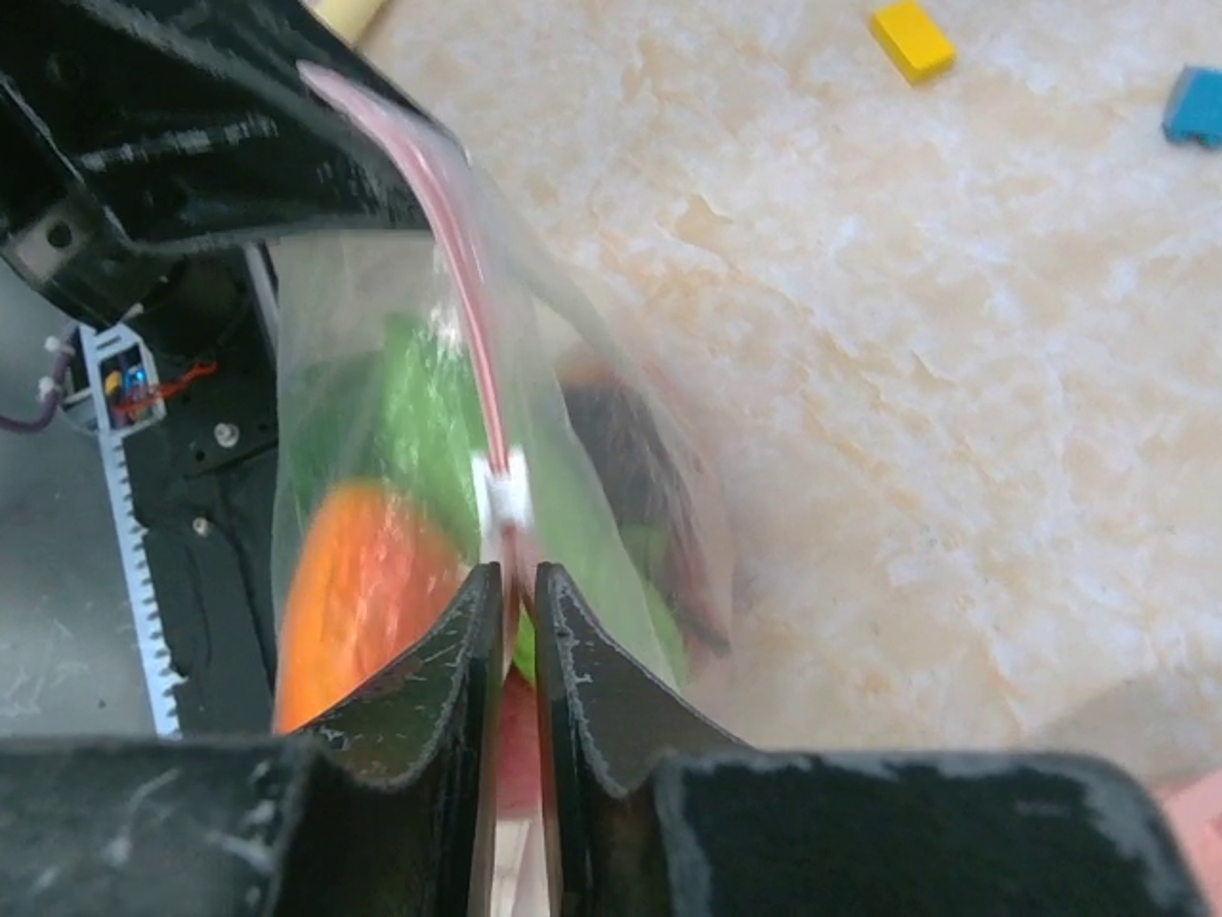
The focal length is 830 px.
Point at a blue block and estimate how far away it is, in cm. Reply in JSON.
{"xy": [1213, 100], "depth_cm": 41.1}
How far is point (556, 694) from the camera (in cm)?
9.0
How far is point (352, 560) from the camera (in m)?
0.182
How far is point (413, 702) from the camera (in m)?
0.084
